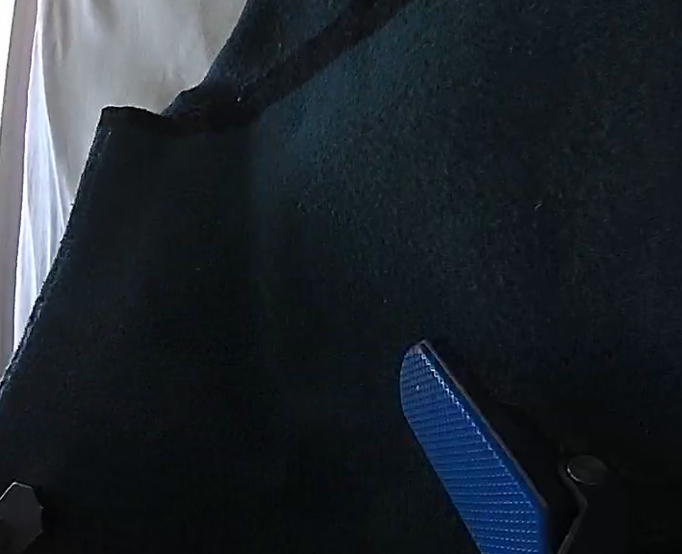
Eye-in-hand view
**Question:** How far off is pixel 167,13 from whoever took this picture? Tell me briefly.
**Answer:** Somewhere near 11.7 inches.

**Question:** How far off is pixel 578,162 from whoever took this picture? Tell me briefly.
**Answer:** Somewhere near 4.9 inches.

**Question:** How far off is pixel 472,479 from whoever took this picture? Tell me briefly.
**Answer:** Somewhere near 3.8 inches.

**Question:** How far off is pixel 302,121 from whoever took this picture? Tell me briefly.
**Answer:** Somewhere near 7.9 inches.

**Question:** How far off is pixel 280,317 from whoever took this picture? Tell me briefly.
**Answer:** Somewhere near 7.9 inches.

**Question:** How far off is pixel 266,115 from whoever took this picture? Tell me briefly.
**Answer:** Somewhere near 8.6 inches.

